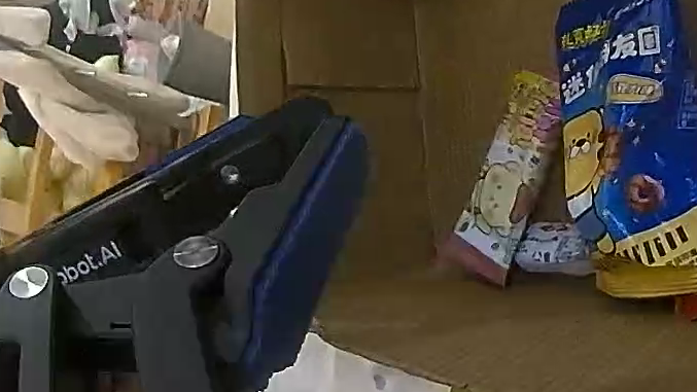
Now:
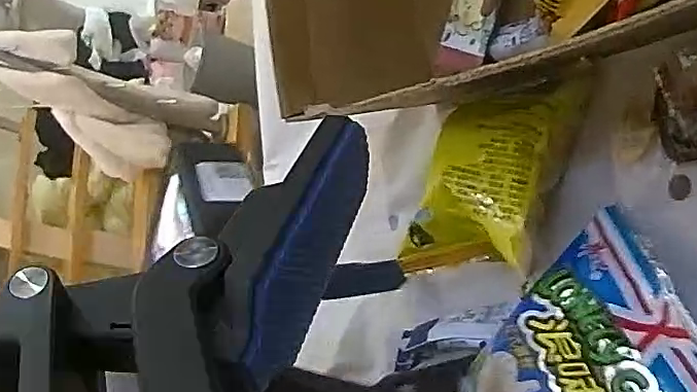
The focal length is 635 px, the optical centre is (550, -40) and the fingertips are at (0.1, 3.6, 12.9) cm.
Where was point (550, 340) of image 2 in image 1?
out of view
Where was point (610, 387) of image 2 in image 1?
out of view
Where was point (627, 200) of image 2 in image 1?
out of view
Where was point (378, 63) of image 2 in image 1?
[375, 236]
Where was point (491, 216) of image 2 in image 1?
out of view
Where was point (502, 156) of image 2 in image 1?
out of view
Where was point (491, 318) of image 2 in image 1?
out of view
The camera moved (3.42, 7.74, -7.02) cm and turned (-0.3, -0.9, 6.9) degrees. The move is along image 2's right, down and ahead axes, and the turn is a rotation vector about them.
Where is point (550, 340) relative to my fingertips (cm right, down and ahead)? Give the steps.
In image 1: out of view, so can't triangulate
Estimated depth ≈ 19.3 cm
Right of the camera ≈ 0.0 cm
Down from the camera ≈ 13.3 cm
Offset = (right, down, depth) - fingertips = (0.0, 13.3, 19.3) - (0.1, 3.6, 12.9) = (-0.1, 9.7, 6.4) cm
Is that point where the fingertips would close? no
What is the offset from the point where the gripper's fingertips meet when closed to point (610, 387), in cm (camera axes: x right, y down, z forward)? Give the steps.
In image 1: out of view, so can't triangulate
Estimated depth ≈ 17.2 cm
Right of the camera ≈ 2.0 cm
Down from the camera ≈ 13.9 cm
Offset = (right, down, depth) - fingertips = (2.0, 13.9, 17.2) - (0.1, 3.6, 12.9) = (1.9, 10.3, 4.3) cm
Is that point where the fingertips would close? no
